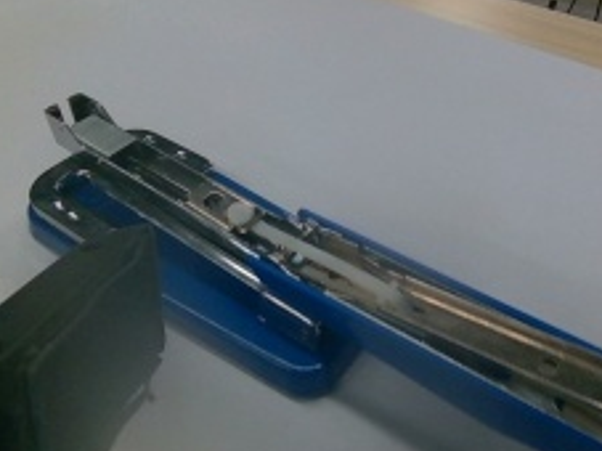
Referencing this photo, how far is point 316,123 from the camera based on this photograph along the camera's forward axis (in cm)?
25.8

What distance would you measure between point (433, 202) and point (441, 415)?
0.087m

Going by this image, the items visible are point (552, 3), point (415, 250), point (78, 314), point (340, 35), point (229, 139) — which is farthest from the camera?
point (552, 3)

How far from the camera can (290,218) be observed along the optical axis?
17.2cm

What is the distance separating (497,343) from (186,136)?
170 mm

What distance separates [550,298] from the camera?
0.180m

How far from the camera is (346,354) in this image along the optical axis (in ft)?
0.537

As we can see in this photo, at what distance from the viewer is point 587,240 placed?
0.646ft

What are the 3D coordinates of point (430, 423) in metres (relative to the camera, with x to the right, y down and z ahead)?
(0.036, 0.054, 0.155)

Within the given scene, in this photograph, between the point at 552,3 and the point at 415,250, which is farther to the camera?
the point at 552,3

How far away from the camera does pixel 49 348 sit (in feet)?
0.215

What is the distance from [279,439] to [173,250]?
6.7 cm

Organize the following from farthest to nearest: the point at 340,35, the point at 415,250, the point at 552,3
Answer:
the point at 552,3 → the point at 340,35 → the point at 415,250

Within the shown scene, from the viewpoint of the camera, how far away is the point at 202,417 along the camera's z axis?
0.162 metres

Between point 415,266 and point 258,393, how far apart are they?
0.057m

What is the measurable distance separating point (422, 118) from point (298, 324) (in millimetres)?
134

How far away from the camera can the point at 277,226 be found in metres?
0.169

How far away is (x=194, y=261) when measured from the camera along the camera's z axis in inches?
7.13

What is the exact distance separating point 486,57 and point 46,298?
10.68 inches

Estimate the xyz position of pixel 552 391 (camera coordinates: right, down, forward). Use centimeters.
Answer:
(5.5, 3.6, 12.1)

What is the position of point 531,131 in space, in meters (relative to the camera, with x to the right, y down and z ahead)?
(0.102, -0.042, 0.244)

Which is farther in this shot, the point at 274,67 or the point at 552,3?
the point at 552,3
